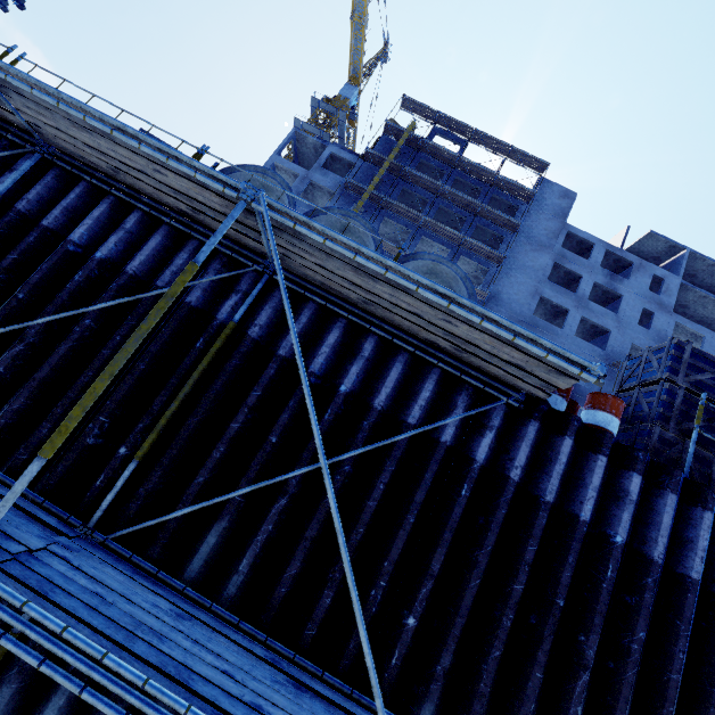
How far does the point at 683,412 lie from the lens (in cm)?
619

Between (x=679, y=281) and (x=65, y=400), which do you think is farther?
(x=679, y=281)

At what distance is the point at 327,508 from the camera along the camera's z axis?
4485 millimetres

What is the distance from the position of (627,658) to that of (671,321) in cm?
3908

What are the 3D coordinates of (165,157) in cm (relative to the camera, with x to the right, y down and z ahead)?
(-202, -210, 382)

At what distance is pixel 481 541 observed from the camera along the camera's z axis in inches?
179

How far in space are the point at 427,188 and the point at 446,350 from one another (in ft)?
113

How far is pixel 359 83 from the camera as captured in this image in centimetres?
5357

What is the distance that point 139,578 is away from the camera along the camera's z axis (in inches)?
151

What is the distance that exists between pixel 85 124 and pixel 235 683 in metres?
6.14

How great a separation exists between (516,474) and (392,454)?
165cm

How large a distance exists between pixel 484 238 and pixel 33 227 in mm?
37163

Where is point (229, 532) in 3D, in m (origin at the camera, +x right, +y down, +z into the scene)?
(-1.54, 2.10, 4.40)

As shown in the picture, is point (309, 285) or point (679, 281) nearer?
point (309, 285)

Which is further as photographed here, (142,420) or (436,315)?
(142,420)

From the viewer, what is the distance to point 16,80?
3.96m

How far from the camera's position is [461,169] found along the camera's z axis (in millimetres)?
35825

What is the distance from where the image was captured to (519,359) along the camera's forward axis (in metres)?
4.18

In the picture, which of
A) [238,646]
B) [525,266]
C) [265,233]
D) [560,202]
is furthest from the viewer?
[560,202]

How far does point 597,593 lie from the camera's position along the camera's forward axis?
4462 millimetres

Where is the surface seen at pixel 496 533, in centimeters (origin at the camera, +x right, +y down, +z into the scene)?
(174, 219, 455)

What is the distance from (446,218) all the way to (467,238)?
19.6ft

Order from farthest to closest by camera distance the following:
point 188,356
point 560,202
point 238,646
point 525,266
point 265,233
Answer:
point 560,202 > point 525,266 > point 188,356 > point 265,233 > point 238,646
